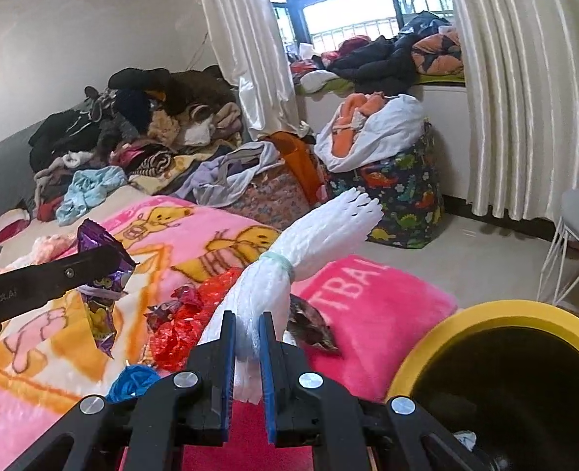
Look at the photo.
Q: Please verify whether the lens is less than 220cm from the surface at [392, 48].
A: yes
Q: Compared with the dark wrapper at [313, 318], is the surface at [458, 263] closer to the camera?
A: no
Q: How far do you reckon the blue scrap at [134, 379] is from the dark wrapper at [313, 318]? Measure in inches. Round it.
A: 7in
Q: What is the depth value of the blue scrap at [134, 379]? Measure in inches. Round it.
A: 10in
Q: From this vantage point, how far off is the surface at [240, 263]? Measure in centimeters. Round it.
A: 44cm
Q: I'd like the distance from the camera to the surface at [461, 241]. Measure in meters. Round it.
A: 1.20m
